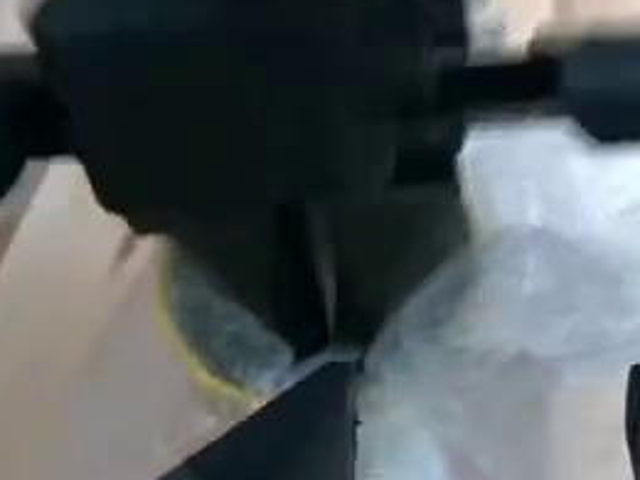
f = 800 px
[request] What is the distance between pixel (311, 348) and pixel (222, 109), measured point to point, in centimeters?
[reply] Estimated: 10.0 cm.
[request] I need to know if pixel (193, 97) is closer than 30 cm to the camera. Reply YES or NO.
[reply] YES
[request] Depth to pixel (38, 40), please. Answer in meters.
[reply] 0.122 m.
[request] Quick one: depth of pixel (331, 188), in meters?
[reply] 0.128 m, roughly.
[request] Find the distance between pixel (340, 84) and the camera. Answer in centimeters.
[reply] Around 11.5 cm.
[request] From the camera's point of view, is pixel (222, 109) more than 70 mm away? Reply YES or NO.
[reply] YES
